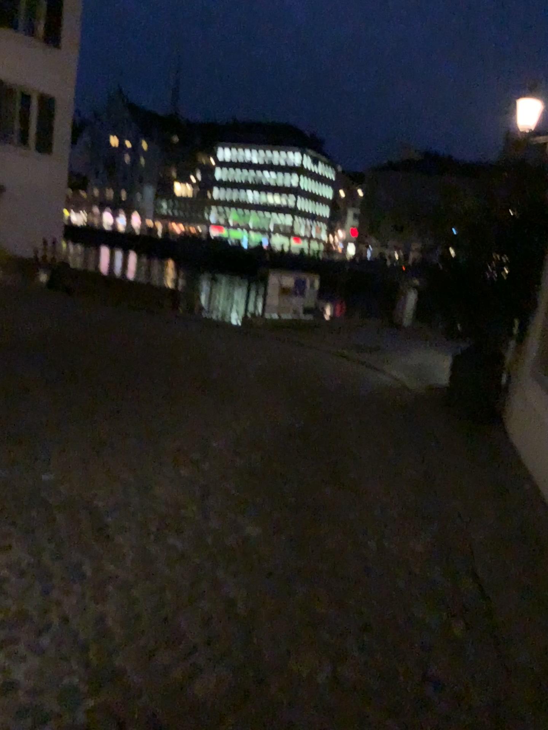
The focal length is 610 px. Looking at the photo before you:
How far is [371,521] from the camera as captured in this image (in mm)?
3461

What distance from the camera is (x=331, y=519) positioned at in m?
3.41

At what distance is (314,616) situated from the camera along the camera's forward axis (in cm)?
241

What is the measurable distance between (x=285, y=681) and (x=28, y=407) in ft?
10.7

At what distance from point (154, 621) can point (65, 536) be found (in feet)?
2.45

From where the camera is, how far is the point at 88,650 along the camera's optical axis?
200 cm

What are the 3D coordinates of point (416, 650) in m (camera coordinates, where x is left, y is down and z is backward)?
(-0.54, 1.10, -2.29)

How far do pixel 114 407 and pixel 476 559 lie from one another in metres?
3.04

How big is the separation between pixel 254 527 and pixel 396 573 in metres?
0.74

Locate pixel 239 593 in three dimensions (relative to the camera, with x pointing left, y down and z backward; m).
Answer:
(0.14, 0.96, -2.48)

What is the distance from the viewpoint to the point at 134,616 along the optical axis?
2.21m

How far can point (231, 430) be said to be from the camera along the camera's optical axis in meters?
4.90

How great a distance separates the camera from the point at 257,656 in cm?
210

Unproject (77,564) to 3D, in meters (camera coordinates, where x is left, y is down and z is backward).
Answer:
(0.80, 0.85, -2.51)

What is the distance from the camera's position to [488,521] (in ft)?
12.2

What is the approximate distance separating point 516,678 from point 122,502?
1975 millimetres

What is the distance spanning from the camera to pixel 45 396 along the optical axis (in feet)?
16.3
